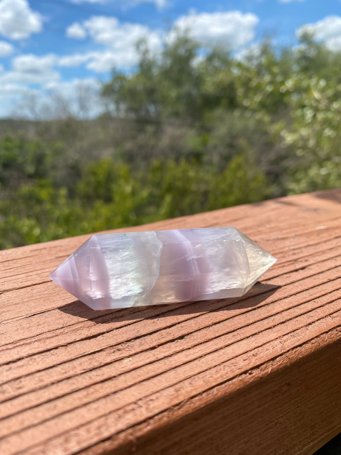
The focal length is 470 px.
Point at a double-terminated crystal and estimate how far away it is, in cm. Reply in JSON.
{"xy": [162, 267], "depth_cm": 15.3}
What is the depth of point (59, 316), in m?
0.145
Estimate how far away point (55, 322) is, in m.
0.142
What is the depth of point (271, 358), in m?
0.126
